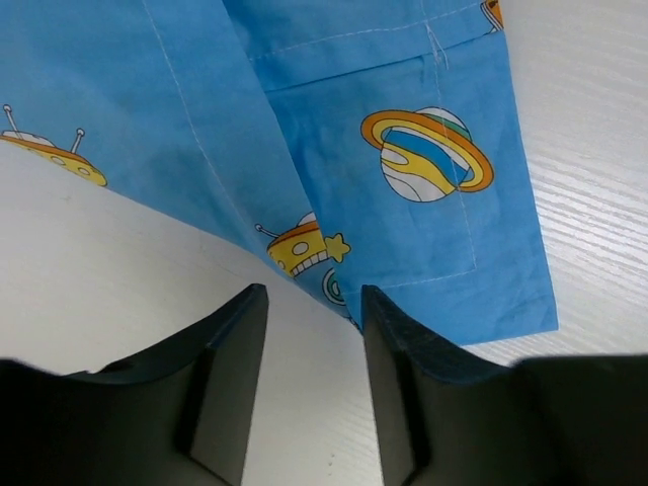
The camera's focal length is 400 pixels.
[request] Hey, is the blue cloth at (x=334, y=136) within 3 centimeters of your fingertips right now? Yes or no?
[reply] No.
